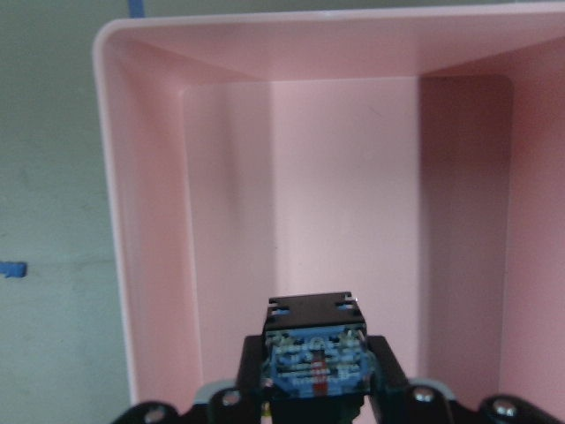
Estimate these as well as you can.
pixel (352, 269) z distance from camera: 28.7 cm.
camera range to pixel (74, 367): 30.4 cm.
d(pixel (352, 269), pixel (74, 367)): 21.8 cm.
